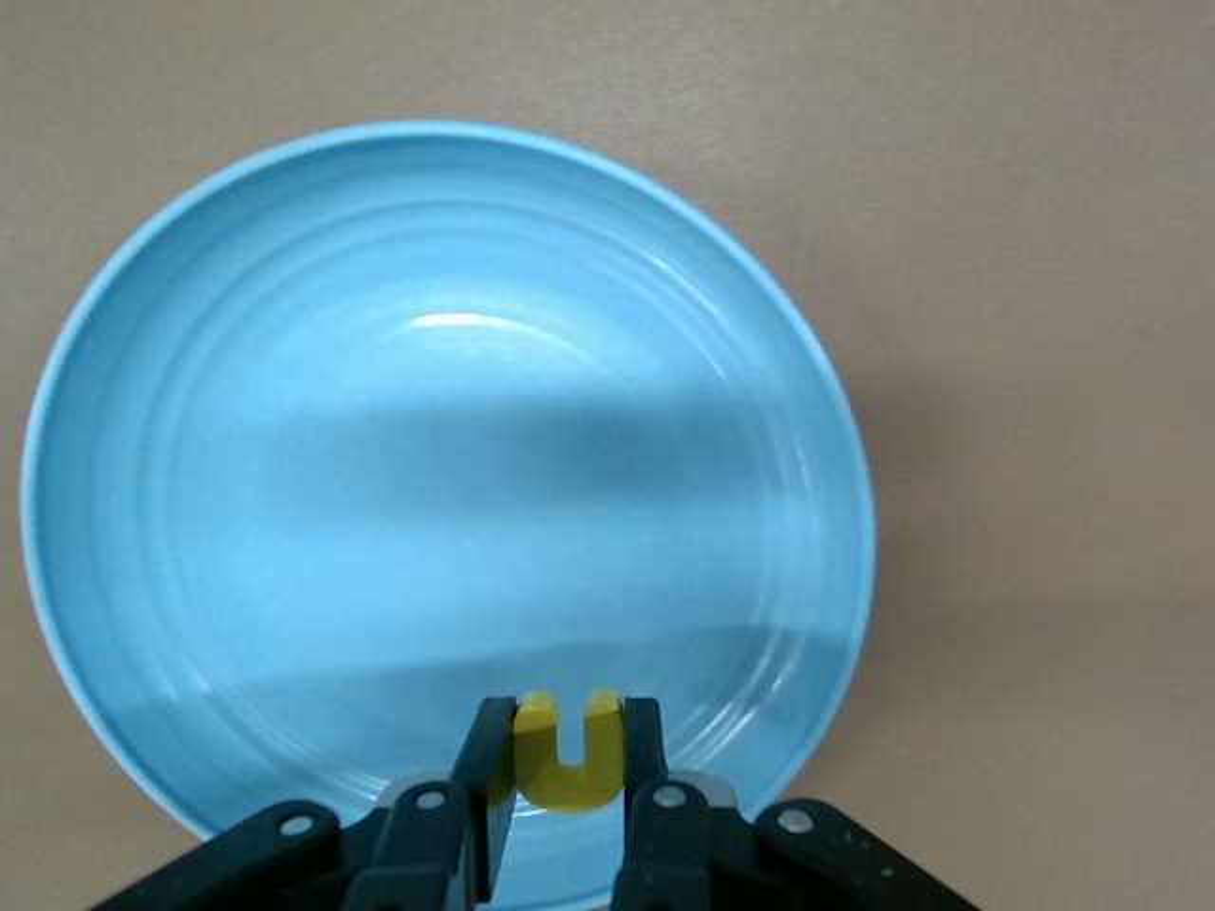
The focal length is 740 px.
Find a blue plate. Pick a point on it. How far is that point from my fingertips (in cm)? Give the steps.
Where the fingertips would meet: at (567, 742), depth ≈ 16.4 cm
Blue plate: at (428, 418), depth ≈ 18.3 cm
Forward = object depth − fingertip depth = 18.3 − 16.4 = 1.9 cm
Right of the fingertips ≈ -3.6 cm
Down from the fingertips ≈ -7.4 cm
Total distance = √(forward² + right² + down²) = √(1.9² + (-3.6)² + (-7.4)²) = 8.4 cm
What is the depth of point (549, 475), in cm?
18.6
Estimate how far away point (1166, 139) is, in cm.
17.3
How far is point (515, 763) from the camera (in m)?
0.15
